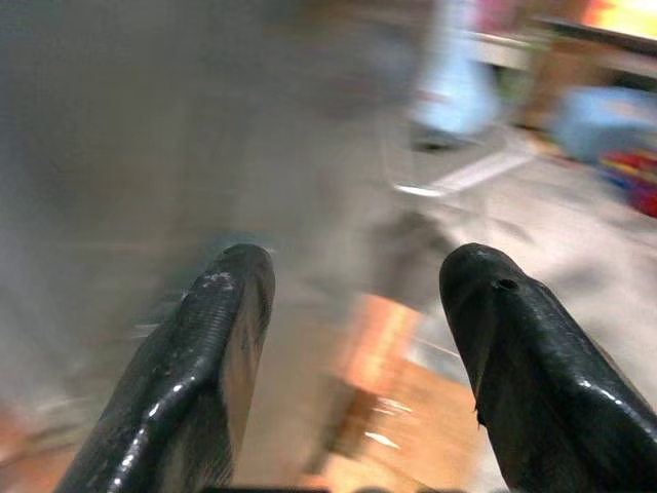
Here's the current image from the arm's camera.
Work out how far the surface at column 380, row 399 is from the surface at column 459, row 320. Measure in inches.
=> roughly 27 inches
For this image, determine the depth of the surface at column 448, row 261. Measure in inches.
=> roughly 4 inches
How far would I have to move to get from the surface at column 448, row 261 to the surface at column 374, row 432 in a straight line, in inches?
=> roughly 33 inches
